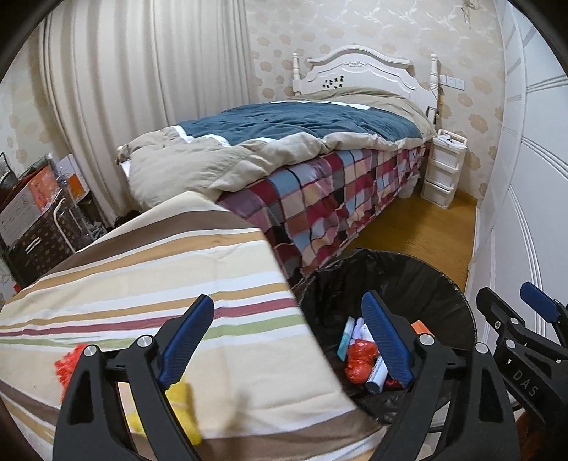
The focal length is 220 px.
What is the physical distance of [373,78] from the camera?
1.460m

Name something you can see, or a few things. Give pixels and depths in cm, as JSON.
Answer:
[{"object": "yellow scrap", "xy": [183, 408], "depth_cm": 12.0}, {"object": "striped bench cover", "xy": [149, 269], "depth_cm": 24.3}]

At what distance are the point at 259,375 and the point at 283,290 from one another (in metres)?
0.089

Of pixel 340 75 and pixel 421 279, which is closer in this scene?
pixel 421 279

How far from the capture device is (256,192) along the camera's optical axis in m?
0.439

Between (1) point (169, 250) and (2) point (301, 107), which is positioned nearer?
(1) point (169, 250)

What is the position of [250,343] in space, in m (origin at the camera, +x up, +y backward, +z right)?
(-0.090, -0.170, -0.030)

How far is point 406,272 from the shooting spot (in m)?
0.330

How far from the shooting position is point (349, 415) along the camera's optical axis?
0.374 ft

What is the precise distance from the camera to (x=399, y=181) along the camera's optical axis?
1056 millimetres

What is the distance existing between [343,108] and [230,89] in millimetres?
1304

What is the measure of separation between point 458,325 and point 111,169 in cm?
214.5

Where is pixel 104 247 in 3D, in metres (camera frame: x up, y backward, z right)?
(-0.014, -0.261, -0.291)

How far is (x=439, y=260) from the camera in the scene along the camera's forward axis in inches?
40.05

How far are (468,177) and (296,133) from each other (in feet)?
5.985

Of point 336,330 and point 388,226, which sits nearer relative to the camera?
point 336,330

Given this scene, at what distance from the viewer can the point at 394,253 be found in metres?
0.335

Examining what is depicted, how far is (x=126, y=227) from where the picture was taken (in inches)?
10.61
